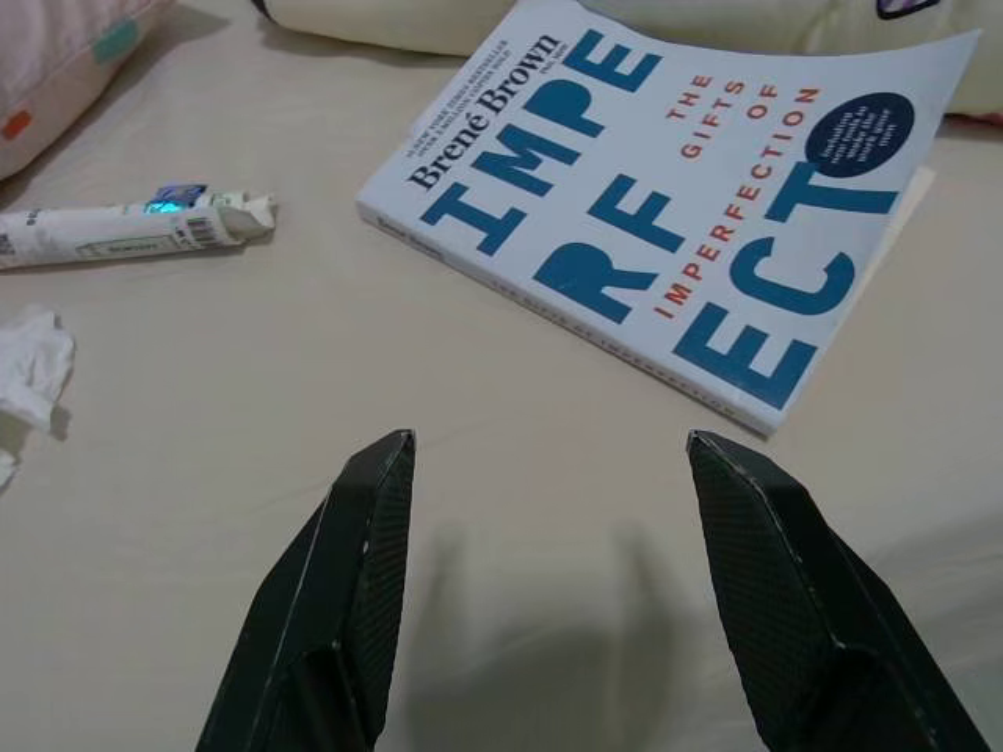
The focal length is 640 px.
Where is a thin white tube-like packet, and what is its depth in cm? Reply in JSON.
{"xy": [190, 218], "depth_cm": 27.0}
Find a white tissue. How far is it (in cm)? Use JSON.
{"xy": [36, 348], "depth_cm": 24.8}
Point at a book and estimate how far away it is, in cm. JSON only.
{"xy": [691, 204], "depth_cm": 24.9}
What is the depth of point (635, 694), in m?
0.18
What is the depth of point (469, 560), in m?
0.19
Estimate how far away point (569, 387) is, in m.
0.23
